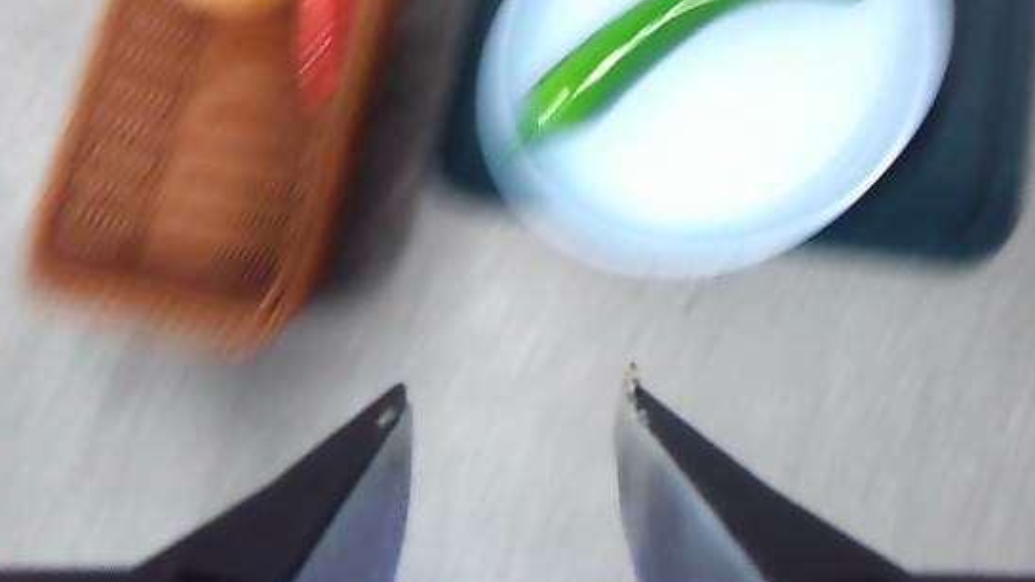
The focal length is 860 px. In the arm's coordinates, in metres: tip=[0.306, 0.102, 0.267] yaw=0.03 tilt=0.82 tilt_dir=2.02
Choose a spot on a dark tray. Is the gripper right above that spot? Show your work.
Dark tray: at (946, 204)
Where the gripper would land: (749, 507)
Error right in the picture ≈ 0.088 m
Error up in the picture ≈ 0.114 m
Picture right, in the arm's axes = (cos(yaw), sin(yaw)) = (cos(0.03), sin(0.03)) = (1.000, 0.030)
Picture up, in the arm's axes = (-sin(yaw), cos(yaw)) = (-0.030, 1.000)
Move = error right · picture right + error up · picture up = 0.088 · (1.000, 0.030) + 0.114 · (-0.030, 1.000) = (0.085, 0.117) m
Goal = tip + move = (0.306, 0.102) + (0.085, 0.117) = (0.391, 0.219) m
Length of the move = √(0.085² + 0.117²) = 0.145 m
Lined up (within 0.02 m)? 0.145 ≥ 0.02, so no
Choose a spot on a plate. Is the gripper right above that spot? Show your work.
Plate: at (742, 143)
Where the gripper would land: (749, 507)
Error right in the picture ≈ 0.013 m
Error up in the picture ≈ 0.154 m
Picture right, in the arm's axes = (cos(yaw), sin(yaw)) = (cos(0.03), sin(0.03)) = (1.000, 0.030)
Picture up, in the arm's axes = (-sin(yaw), cos(yaw)) = (-0.030, 1.000)
Move = error right · picture right + error up · picture up = 0.013 · (1.000, 0.030) + 0.154 · (-0.030, 1.000) = (0.008, 0.154) m
Goal = tip + move = (0.306, 0.102) + (0.008, 0.154) = (0.314, 0.256) m
Length of the move = √(0.008² + 0.154²) = 0.154 m
Lined up (within 0.02 m)? 0.154 ≥ 0.02, so no
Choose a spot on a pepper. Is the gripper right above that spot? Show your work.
Pepper: at (621, 52)
Where the gripper would land: (749, 507)
Error right in the picture ≈ -0.033 m
Error up in the picture ≈ 0.194 m
Picture right, in the arm's axes = (cos(yaw), sin(yaw)) = (cos(0.03), sin(0.03)) = (1.000, 0.030)
Picture up, in the arm's axes = (-sin(yaw), cos(yaw)) = (-0.030, 1.000)
Move = error right · picture right + error up · picture up = -0.033 · (1.000, 0.030) + 0.194 · (-0.030, 1.000) = (-0.039, 0.193) m
Goal = tip + move = (0.306, 0.102) + (-0.039, 0.193) = (0.267, 0.295) m
Length of the move = √((-0.039)² + 0.193²) = 0.197 m
Lined up (within 0.02 m)? 0.197 ≥ 0.02, so no
